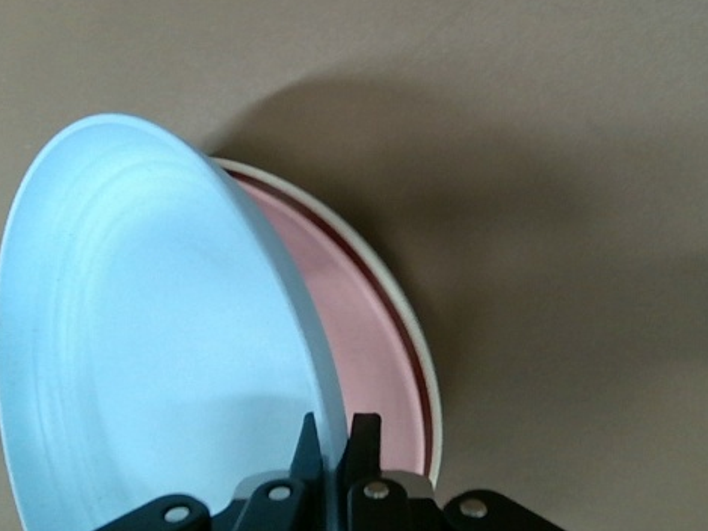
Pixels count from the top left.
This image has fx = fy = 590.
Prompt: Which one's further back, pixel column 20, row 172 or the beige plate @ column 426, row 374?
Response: pixel column 20, row 172

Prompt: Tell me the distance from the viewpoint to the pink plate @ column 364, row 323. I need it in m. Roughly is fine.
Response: 0.22

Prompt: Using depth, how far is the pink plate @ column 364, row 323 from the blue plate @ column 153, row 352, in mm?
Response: 82

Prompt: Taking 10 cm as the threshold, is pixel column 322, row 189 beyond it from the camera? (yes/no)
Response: yes

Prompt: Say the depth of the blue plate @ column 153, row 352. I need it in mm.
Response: 228

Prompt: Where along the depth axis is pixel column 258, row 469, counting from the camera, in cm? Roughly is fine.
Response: 20

